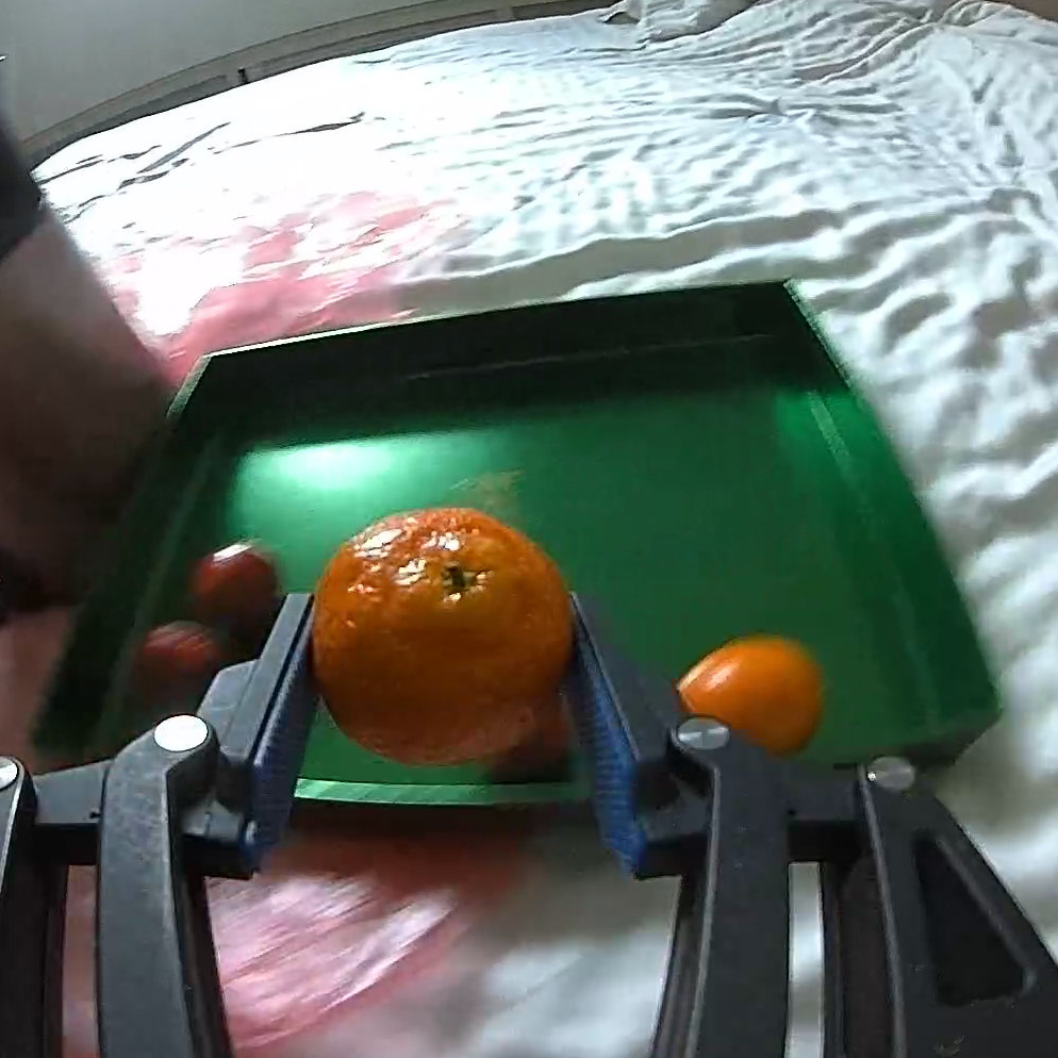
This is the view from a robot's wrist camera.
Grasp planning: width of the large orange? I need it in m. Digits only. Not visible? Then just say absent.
0.042
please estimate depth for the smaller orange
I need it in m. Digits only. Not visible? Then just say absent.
0.143
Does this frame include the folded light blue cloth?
No
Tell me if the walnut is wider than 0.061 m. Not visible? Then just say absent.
absent
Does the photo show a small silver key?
No
